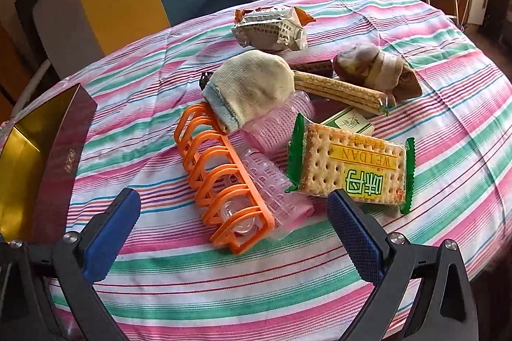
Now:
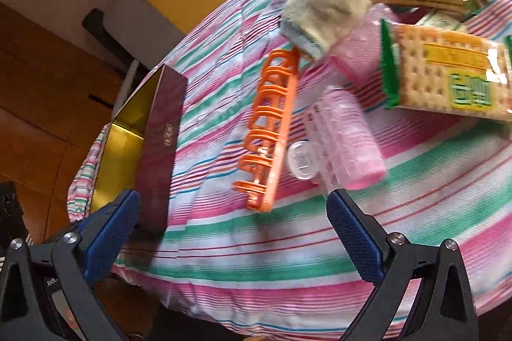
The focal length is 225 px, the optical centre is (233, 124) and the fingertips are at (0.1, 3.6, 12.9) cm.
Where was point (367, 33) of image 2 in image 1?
[283, 116]
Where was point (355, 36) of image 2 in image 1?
[271, 117]
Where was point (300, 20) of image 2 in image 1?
[226, 92]
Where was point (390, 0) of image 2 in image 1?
[312, 90]
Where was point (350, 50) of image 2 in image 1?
[262, 129]
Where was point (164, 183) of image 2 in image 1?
[62, 209]
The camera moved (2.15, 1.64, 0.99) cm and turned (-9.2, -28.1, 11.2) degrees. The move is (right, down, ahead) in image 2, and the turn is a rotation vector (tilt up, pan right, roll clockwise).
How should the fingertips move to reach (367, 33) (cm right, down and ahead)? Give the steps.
Same point in image 1: (283, 116)
Lens distortion: too large to triangulate
Depth ≈ 13.0 cm
Right of the camera ≈ 9.7 cm
Down from the camera ≈ -6.5 cm
From the fingertips = (right, down, depth) − fingertips = (9.7, -6.5, 13.0) − (0.1, 3.6, 12.9) = (9.6, -10.1, 0.1) cm
Would the fingertips close on that exact spot? no
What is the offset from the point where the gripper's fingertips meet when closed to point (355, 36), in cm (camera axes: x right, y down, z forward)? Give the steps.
Same point in image 1: (271, 117)
Lens distortion: too large to triangulate
Depth ≈ 13.4 cm
Right of the camera ≈ 8.8 cm
Down from the camera ≈ -6.3 cm
From the fingertips = (right, down, depth) − fingertips = (8.8, -6.3, 13.4) − (0.1, 3.6, 12.9) = (8.7, -9.9, 0.5) cm
Would the fingertips close on that exact spot? no
